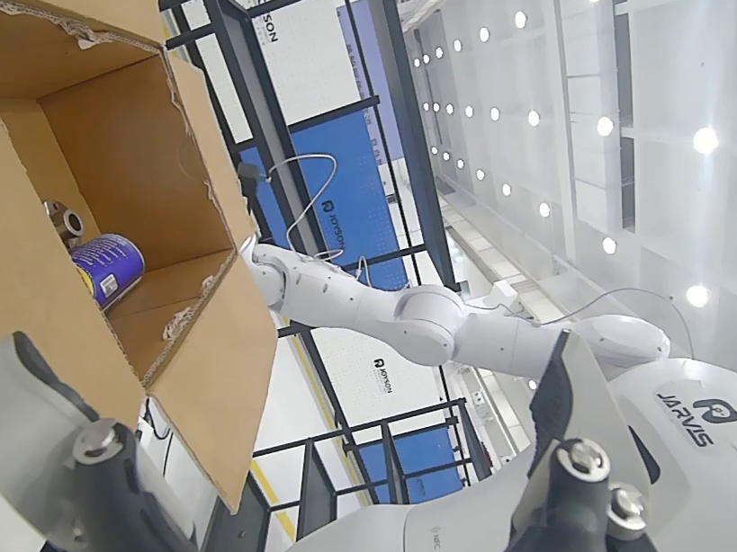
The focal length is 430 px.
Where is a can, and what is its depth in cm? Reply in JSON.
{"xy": [108, 262], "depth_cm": 41.5}
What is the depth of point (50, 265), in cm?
19.8
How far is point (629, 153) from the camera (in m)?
4.945
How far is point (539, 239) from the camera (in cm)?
655.1
